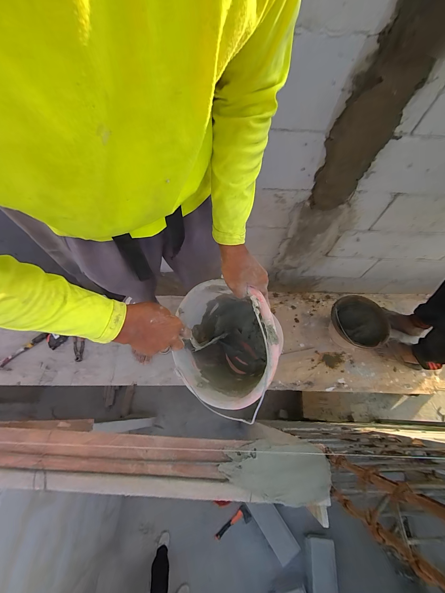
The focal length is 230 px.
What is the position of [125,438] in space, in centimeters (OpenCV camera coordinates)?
(-22.0, 32.1, 52.9)

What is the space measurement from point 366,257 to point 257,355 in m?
1.062

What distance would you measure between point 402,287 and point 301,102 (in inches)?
54.70

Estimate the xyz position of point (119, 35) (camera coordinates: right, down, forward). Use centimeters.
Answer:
(-6.0, -15.3, 13.7)

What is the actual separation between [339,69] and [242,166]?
53.5 centimetres

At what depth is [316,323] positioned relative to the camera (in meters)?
1.183

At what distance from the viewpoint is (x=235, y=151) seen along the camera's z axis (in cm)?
32.5

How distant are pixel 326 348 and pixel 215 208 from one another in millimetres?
961

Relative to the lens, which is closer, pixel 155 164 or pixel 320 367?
pixel 155 164

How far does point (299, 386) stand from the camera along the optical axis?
1.044 meters

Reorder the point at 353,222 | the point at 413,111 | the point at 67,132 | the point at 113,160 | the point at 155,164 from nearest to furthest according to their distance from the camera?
1. the point at 67,132
2. the point at 113,160
3. the point at 155,164
4. the point at 413,111
5. the point at 353,222

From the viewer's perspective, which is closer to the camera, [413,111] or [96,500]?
[413,111]

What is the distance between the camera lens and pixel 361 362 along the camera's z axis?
1071 millimetres

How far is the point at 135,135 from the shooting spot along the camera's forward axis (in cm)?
19.1

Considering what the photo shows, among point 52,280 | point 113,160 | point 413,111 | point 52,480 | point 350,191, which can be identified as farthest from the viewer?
point 350,191

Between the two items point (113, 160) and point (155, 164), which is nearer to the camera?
point (113, 160)

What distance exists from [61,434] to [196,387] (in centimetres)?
33.8

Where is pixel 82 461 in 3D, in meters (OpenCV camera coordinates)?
(-0.302, 0.355, 0.503)

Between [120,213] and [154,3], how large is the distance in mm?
170

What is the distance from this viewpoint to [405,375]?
1.048 meters

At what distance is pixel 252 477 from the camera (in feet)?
1.601

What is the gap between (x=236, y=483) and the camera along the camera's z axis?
1.589 ft

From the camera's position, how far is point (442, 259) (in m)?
1.272
